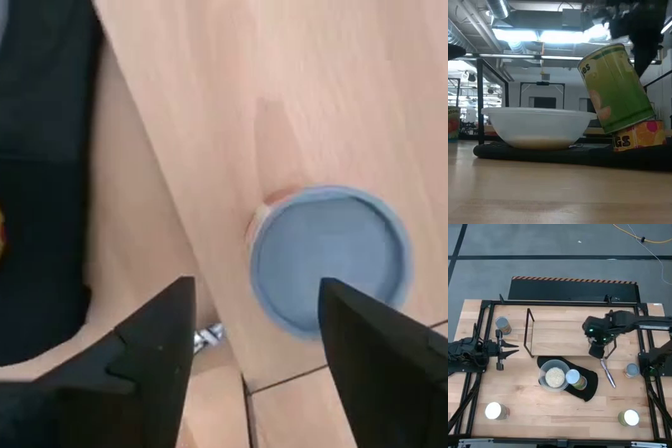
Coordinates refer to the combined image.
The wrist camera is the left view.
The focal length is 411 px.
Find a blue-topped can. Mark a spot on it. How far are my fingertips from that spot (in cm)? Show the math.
Where the fingertips would meet: at (261, 296), depth ≈ 10.9 cm
Blue-topped can: at (330, 258), depth ≈ 16.4 cm
Ahead = object depth − fingertip depth = 16.4 − 10.9 = 5.5 cm
Right of the fingertips ≈ 3.3 cm
Down from the fingertips ≈ -0.6 cm
Straight-line distance = √(ahead² + right² + down²) = √(5.5² + 3.3² + (-0.6)²) = 6.4 cm
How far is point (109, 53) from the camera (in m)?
0.249
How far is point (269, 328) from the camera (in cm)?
22.6
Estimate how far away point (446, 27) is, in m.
0.207
